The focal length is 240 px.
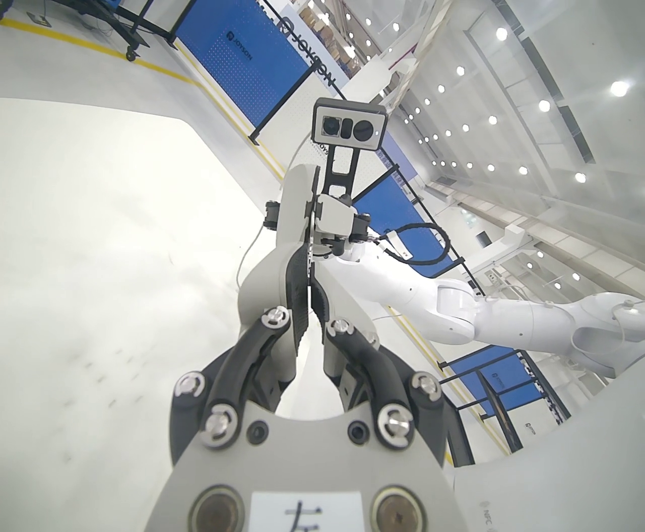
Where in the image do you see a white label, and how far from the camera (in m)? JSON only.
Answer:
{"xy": [306, 512], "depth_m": 0.046}

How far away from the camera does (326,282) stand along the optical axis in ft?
0.387

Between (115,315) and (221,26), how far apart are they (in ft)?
11.044

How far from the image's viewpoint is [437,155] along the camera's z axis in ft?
21.677

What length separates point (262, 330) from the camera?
0.277 ft

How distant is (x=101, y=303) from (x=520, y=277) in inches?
289.89

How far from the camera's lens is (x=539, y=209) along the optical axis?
5.066 m

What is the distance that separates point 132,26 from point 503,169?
7032mm

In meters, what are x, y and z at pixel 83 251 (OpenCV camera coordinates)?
(-0.261, -0.018, 0.260)

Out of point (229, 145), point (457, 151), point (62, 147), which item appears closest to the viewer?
point (62, 147)

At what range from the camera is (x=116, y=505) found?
0.581 ft

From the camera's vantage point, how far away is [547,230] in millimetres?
4816

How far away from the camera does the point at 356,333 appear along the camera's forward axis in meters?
0.089

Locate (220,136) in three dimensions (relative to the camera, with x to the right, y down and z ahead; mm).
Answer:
(-888, -1249, 2260)

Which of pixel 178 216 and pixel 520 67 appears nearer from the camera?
pixel 178 216

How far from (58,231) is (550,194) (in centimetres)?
702.4

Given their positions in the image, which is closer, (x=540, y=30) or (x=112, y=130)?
(x=112, y=130)

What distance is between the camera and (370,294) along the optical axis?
1.308ft
